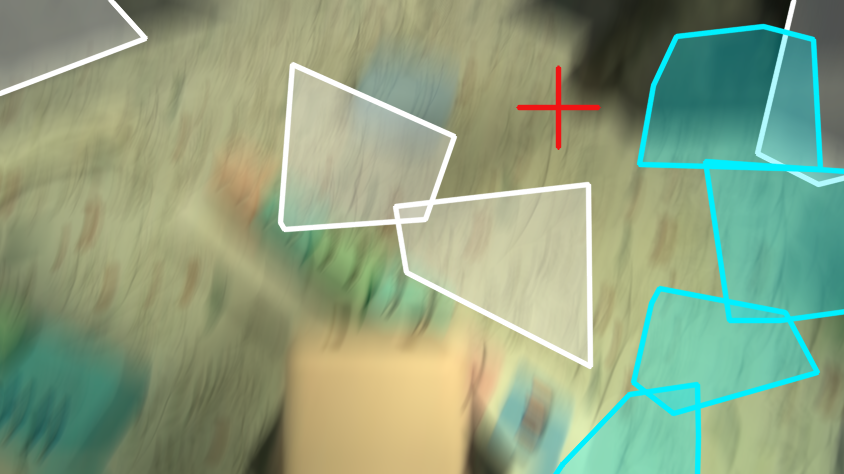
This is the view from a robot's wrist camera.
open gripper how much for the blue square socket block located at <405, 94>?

Best guess: 3.9in.

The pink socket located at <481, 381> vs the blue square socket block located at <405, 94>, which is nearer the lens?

The pink socket is nearer the lens.

